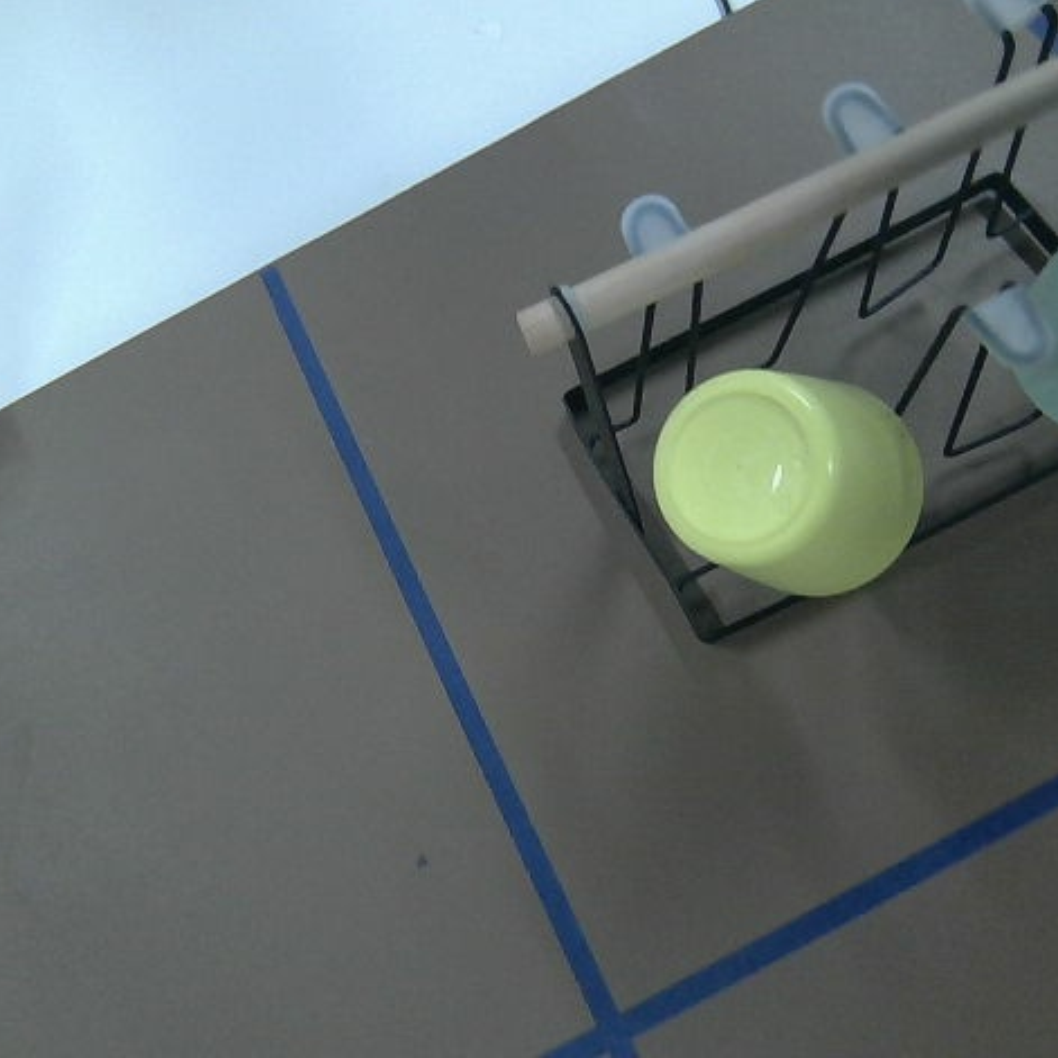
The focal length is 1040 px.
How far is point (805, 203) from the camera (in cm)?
30.8
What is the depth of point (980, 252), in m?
0.486
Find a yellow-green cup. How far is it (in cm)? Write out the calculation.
Position in the image: (787, 484)
Opposite edges: (766, 585), (810, 376)
Apparent size = sqrt((810 - 766)^2 + (585 - 376)^2) = 214 px
Physical size: about 6.6 cm
Depth = focal length * physical size / apparent size = 1040 * 6.6 / 214 = 32.1 cm
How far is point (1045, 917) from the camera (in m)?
0.394
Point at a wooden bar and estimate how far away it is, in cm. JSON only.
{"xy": [877, 165], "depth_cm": 30.6}
